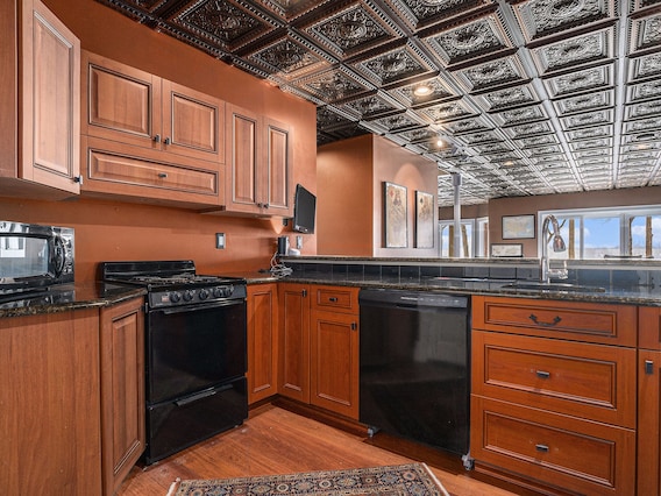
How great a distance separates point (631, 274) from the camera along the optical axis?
6.64 feet

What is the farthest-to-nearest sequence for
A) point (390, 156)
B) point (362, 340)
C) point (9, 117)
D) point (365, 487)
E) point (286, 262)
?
point (390, 156)
point (286, 262)
point (362, 340)
point (365, 487)
point (9, 117)

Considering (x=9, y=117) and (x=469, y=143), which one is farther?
(x=469, y=143)

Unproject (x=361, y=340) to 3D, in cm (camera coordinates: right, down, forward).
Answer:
(19, 58, 229)

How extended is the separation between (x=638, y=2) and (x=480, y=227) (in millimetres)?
9271

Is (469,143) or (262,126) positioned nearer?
(262,126)

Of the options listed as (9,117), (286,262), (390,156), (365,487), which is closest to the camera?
(9,117)

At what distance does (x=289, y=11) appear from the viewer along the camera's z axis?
7.85 feet

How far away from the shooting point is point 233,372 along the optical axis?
2.32 metres

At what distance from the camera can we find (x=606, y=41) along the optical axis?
8.92 feet

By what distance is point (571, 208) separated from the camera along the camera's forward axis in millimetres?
9282

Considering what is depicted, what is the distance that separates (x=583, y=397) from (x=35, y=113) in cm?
267

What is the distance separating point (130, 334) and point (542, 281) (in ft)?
7.39

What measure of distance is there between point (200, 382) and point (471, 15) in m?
2.87

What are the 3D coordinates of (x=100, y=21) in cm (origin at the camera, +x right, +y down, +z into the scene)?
(-141, -139, 225)

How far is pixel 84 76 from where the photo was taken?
1940 millimetres

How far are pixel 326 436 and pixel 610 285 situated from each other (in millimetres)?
1842

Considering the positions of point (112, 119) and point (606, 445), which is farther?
point (112, 119)

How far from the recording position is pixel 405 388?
2098 mm

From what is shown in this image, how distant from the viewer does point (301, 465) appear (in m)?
1.97

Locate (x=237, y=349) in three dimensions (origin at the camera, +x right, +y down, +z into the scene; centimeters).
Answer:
(-60, 66, 236)

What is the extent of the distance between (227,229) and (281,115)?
4.09 ft

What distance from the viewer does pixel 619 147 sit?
547 cm
